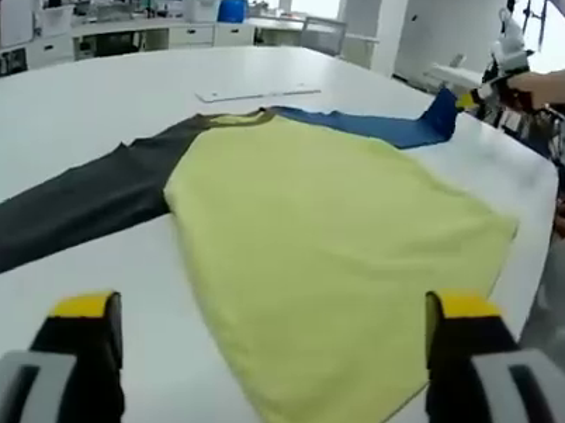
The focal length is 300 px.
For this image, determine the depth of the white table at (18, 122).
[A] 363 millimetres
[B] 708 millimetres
[A]

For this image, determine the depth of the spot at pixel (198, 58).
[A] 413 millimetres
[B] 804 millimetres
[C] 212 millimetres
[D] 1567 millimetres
[B]

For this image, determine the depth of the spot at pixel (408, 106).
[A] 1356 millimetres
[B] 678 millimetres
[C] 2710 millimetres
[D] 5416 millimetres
[B]

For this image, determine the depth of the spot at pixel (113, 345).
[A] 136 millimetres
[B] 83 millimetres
[B]

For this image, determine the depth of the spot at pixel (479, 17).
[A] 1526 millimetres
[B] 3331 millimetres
[B]

